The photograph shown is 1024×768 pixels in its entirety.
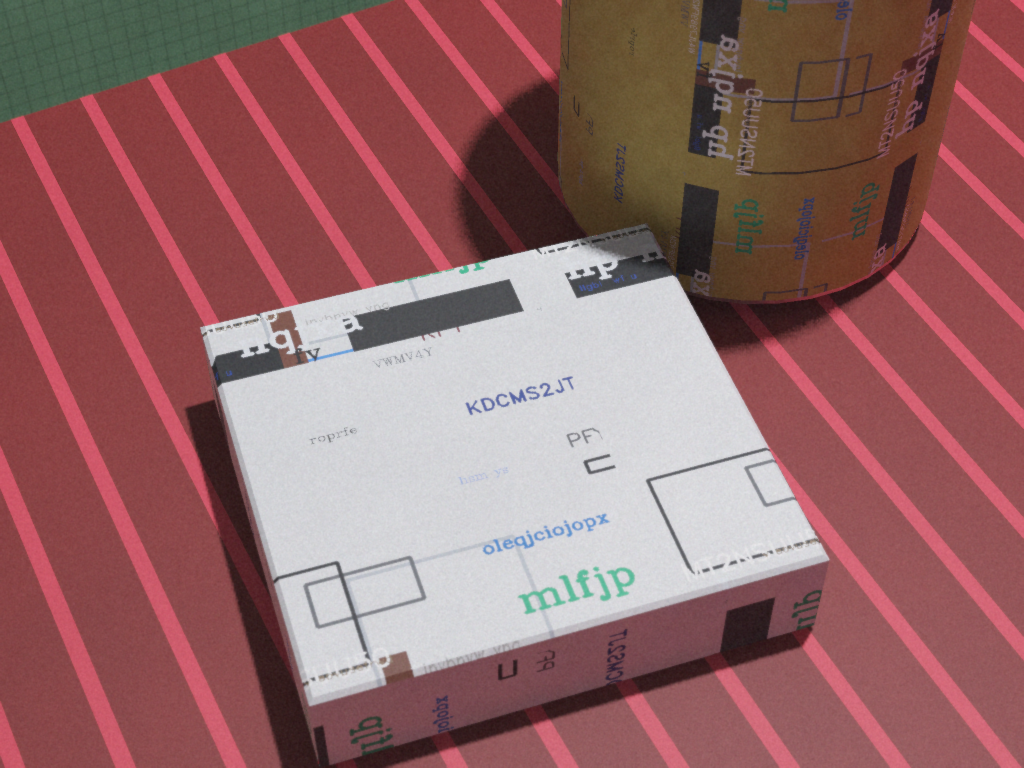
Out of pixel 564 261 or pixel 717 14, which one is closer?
pixel 717 14

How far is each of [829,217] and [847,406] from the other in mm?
34

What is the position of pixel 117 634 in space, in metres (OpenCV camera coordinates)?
(-0.064, 0.041, 0.288)

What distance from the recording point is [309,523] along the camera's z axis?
10.93 inches

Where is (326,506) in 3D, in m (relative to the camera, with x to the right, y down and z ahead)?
(-0.029, 0.019, 0.280)

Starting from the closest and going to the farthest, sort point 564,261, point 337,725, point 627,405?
point 337,725, point 627,405, point 564,261

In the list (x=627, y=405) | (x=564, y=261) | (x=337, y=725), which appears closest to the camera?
(x=337, y=725)

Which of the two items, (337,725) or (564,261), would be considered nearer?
(337,725)

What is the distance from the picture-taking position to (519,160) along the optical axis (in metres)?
0.36

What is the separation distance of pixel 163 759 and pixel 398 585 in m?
0.05

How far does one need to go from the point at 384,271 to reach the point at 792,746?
0.12m

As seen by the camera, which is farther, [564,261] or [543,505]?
[564,261]

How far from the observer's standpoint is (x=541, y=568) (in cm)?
27.2

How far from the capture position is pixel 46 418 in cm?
31.8

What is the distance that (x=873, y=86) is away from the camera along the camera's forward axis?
0.29 meters

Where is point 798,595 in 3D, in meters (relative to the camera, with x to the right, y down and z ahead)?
(0.045, 0.034, 0.279)

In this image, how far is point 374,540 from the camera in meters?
0.28

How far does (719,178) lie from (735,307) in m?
0.04

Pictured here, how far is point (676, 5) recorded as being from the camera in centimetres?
28.6

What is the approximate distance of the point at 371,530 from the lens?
10.90 inches

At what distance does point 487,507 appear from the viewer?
0.918 feet

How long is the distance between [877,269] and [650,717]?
0.11 metres

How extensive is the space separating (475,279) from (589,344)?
0.03m
